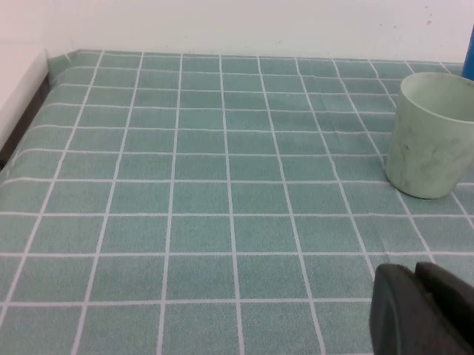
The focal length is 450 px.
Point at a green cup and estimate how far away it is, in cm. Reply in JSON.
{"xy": [433, 136], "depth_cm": 33.8}
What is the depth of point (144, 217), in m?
0.350
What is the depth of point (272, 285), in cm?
30.7
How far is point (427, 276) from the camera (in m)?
0.104
